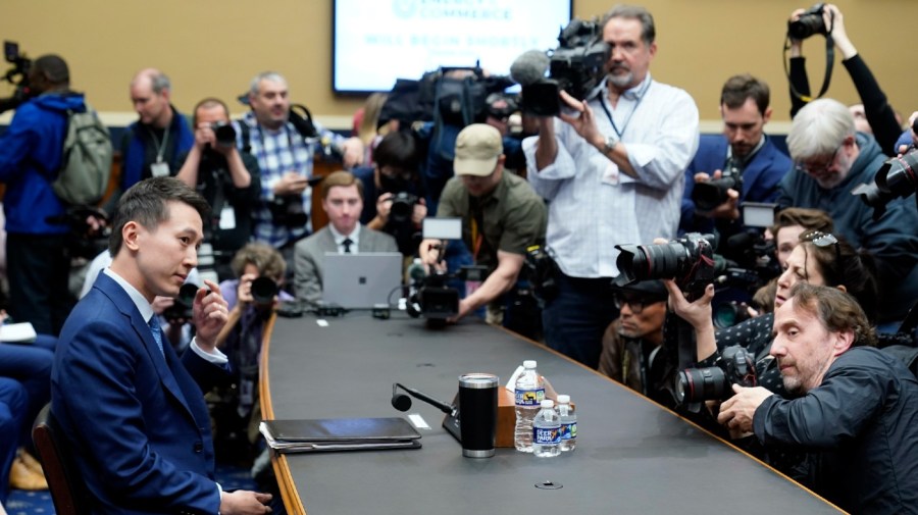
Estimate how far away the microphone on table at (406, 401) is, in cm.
251.6
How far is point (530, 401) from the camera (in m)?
2.414
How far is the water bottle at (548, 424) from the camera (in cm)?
232.4
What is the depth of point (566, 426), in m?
2.381
